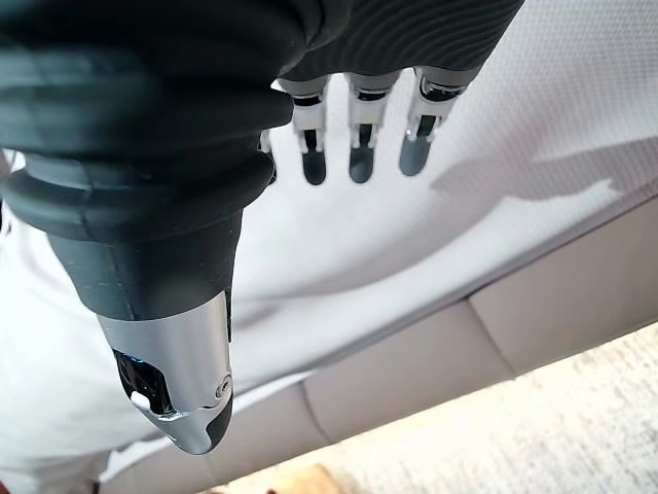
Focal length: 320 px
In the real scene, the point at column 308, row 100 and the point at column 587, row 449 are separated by 20.3 inches, point to point.
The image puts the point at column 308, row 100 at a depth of 4.9 inches.
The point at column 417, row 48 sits 3.6 inches from the camera.
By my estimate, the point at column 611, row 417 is 15.1 inches from the camera.
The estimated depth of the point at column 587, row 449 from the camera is 15.4 inches.
